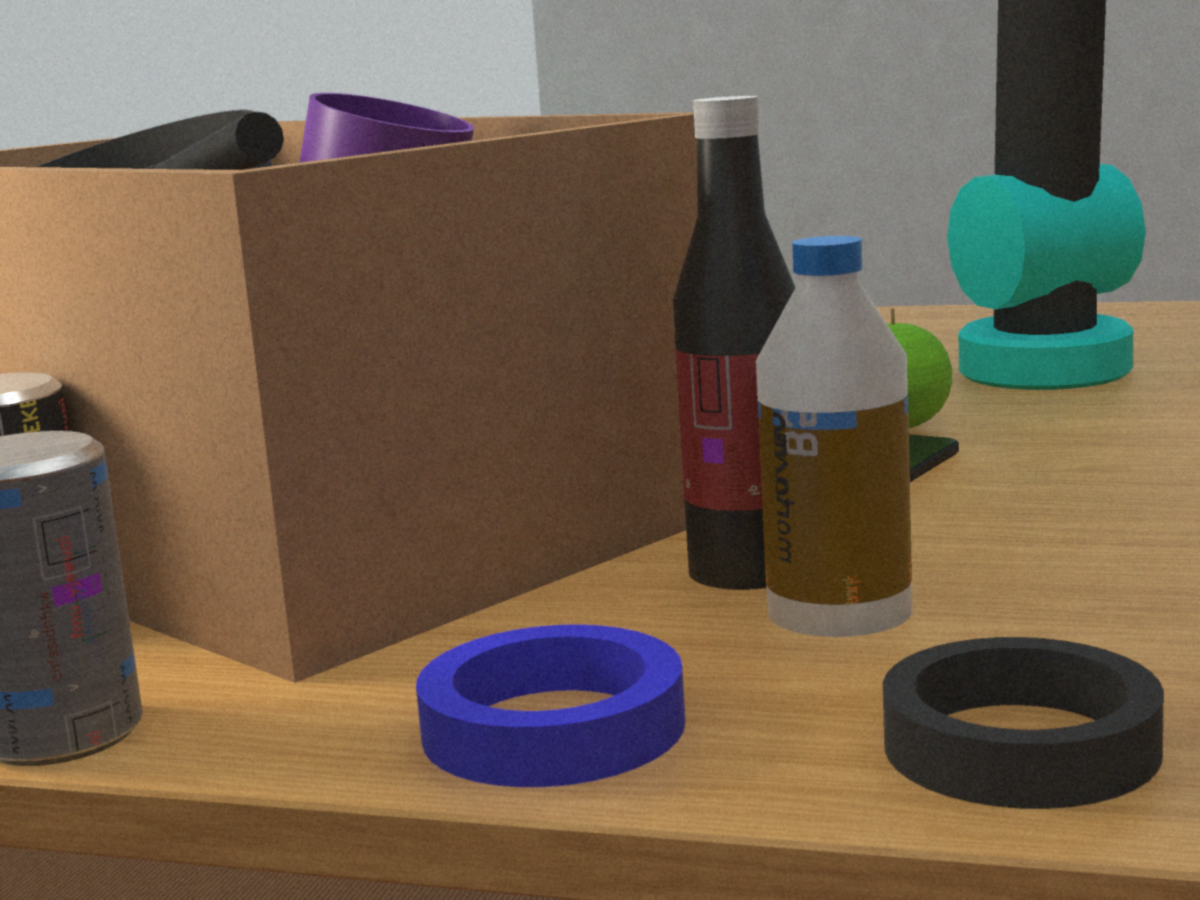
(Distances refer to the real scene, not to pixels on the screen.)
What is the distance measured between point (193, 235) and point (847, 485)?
0.975 ft

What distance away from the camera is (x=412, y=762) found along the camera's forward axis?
0.631 m

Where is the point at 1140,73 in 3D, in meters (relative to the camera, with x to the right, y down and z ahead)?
(1.430, -0.996, 4.369)

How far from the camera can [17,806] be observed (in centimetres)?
64.2

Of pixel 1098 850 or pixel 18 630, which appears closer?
pixel 1098 850

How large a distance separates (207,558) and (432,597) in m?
0.104

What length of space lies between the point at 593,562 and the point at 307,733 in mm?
222

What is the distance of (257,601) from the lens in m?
0.725

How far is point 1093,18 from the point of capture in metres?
1.116

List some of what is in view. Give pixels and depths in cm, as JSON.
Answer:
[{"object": "bottle", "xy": [726, 346], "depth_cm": 76.7}]

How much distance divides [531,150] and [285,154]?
0.392 metres

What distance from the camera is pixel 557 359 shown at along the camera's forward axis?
2.656 feet

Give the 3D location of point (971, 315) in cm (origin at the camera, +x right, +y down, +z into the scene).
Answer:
(32.7, -11.8, 145.4)

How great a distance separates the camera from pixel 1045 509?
0.888 meters

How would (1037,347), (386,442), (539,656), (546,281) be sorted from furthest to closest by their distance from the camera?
(1037,347) → (546,281) → (386,442) → (539,656)

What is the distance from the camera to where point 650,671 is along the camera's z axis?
2.100 ft

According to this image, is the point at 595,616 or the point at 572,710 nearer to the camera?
the point at 572,710

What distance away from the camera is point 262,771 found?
63.3 centimetres
